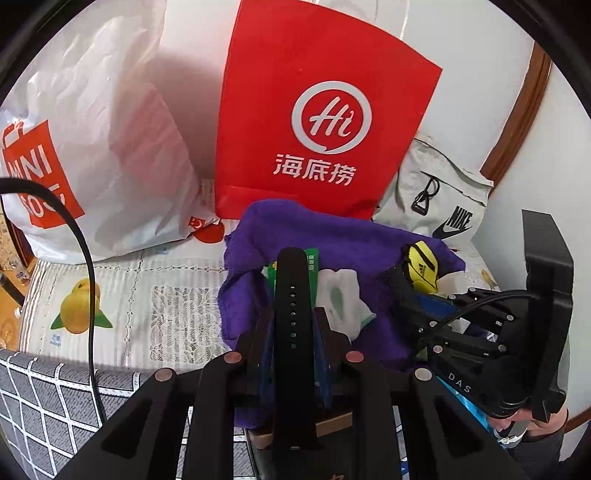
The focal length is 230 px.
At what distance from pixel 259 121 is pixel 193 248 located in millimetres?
156

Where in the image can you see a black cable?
(92, 295)

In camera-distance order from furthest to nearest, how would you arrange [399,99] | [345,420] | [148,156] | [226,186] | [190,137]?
[190,137]
[226,186]
[399,99]
[148,156]
[345,420]

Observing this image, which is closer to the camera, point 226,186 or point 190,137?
point 226,186

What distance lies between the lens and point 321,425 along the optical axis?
4.40 inches

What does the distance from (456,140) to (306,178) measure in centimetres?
46.4

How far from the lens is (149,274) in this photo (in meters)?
0.207

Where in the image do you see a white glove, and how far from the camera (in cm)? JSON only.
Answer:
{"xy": [344, 299], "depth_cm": 21.0}

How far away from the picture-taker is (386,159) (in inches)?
9.55

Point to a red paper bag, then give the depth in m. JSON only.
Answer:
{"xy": [325, 111], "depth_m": 0.189}

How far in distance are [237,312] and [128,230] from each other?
5.13 inches

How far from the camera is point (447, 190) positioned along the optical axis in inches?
11.77

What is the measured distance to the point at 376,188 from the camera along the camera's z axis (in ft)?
0.906

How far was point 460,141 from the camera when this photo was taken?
15.85 inches

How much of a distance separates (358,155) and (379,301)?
0.176 m

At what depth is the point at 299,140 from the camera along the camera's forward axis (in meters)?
0.214

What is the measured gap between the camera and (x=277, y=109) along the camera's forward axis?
18.5 cm

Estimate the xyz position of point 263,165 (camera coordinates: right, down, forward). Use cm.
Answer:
(-3.1, -10.0, 23.4)

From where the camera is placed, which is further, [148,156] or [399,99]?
[399,99]

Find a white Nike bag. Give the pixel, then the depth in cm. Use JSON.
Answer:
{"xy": [436, 199], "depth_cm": 30.3}

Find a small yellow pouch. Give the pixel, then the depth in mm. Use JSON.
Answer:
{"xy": [421, 268], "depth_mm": 299}

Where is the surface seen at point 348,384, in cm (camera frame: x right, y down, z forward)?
(1.9, 4.4, 6.7)

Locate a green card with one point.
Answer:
(312, 262)
